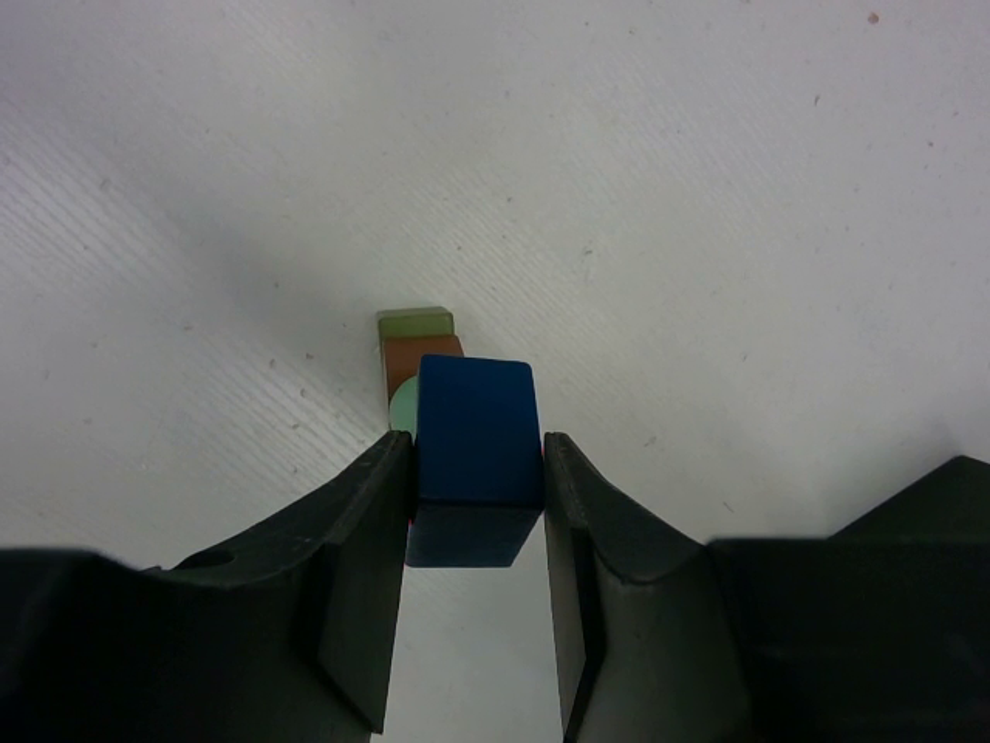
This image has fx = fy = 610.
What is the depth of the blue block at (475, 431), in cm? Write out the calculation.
Physical size ≈ 5.5 cm
Edge pixels: (474, 567), (476, 358)
Size in pixels = √((476 - 474)² + (567 - 358)²) = 209 px
Depth = focal length × physical size / size in pixels = 610 × 5.5 / 209 = 16.1 cm
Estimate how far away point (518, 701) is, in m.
0.322
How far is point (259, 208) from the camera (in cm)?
24.6
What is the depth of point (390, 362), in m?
0.230
